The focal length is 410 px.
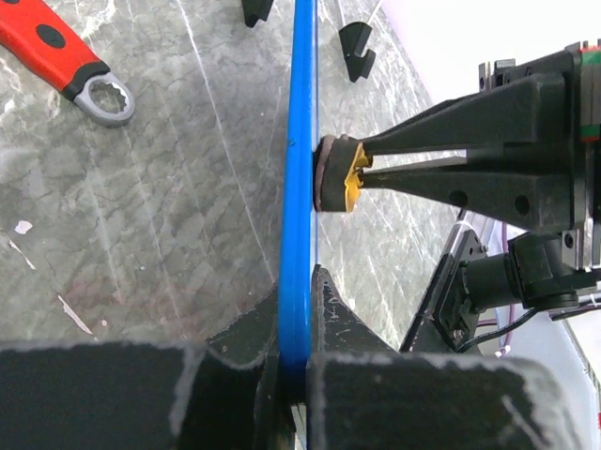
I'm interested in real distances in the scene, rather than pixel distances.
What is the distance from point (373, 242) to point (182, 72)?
23.1 cm

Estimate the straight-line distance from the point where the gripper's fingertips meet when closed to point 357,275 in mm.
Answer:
231

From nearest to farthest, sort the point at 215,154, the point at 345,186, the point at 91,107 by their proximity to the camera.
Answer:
the point at 345,186 < the point at 91,107 < the point at 215,154

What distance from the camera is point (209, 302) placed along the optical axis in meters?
0.261

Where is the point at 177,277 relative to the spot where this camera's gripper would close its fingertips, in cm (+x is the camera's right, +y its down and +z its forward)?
(-7.8, 1.4, 10.2)

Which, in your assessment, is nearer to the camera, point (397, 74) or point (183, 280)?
point (183, 280)

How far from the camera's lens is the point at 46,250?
0.209 metres

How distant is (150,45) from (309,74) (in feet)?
0.741

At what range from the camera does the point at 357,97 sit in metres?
0.477

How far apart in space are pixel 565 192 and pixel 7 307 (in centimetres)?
23.7

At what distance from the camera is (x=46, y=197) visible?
0.217m

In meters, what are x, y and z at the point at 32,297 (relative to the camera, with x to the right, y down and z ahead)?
(-0.127, 0.035, 0.199)

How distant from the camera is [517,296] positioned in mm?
444

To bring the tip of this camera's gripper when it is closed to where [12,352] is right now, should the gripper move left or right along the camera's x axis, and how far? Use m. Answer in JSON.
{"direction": "left", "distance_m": 0.028}

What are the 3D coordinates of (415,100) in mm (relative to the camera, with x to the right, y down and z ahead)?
(173, -186, 597)

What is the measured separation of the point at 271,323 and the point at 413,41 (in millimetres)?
679

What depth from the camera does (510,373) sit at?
32 mm

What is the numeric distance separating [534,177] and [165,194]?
0.692 ft

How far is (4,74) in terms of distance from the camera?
22.1cm

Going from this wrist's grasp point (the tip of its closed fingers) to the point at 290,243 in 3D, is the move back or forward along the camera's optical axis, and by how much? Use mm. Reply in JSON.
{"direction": "back", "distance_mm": 60}

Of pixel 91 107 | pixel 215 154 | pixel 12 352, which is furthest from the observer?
pixel 215 154

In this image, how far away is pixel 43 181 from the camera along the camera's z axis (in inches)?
8.59

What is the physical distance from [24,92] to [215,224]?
12.8 cm

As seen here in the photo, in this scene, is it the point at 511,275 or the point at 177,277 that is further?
the point at 511,275

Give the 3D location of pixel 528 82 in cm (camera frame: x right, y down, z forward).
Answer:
(7.5, -4.7, 12.9)

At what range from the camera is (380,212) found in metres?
0.434

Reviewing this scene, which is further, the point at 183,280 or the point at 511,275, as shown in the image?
the point at 511,275
